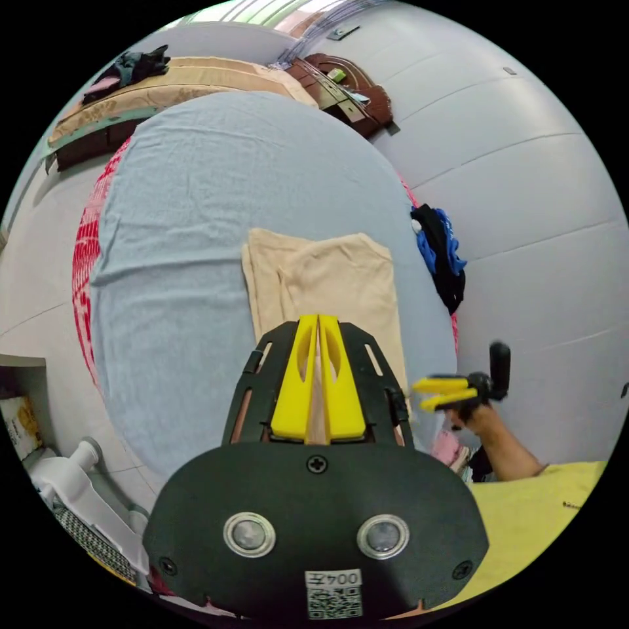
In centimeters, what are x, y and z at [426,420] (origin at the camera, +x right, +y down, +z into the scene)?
(43.6, 40.2, 60.9)

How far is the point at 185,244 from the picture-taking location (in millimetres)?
229

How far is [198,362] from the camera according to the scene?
0.731 feet

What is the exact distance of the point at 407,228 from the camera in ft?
2.650

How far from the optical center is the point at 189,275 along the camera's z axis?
0.756 ft

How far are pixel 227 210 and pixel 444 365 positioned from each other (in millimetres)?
1077

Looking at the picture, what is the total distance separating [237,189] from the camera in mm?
294

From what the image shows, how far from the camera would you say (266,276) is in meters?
0.283

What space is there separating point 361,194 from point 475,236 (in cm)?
119.2

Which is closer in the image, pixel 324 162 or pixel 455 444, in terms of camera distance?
pixel 324 162

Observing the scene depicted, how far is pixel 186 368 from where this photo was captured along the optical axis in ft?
0.691

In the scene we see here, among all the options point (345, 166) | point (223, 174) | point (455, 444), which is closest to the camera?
point (223, 174)

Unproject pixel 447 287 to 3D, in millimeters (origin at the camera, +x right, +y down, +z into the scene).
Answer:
(758, -199, 920)

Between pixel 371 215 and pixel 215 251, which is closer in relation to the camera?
pixel 215 251

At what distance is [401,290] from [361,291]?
0.267 meters

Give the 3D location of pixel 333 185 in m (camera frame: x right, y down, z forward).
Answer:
(0.049, -0.427, 0.492)

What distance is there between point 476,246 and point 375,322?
1409mm

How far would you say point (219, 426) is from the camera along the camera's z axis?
220 mm

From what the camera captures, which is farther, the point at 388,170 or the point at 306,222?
the point at 388,170

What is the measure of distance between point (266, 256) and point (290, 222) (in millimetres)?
133

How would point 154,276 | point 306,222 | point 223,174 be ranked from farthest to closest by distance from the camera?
point 306,222
point 223,174
point 154,276

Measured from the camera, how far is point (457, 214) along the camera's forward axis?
110.3cm

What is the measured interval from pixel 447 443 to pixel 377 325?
1723 mm
